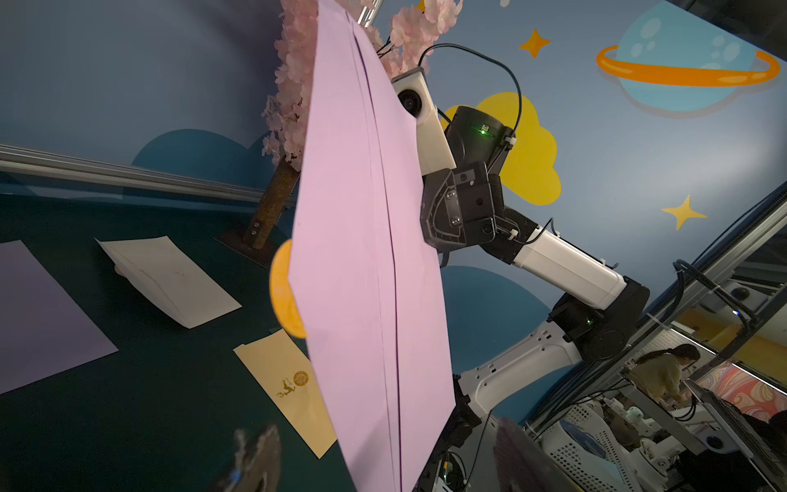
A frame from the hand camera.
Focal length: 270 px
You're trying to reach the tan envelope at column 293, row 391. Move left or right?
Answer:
Left
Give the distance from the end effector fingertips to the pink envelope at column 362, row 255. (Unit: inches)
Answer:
2.2 in
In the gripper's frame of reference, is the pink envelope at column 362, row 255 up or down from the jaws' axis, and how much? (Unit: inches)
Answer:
Up: 1.9 in
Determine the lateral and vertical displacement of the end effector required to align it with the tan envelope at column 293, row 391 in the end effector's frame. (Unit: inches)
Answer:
Left: 6.2 in, down: 11.6 in
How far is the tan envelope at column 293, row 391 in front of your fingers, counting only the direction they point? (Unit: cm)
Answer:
26.4 cm
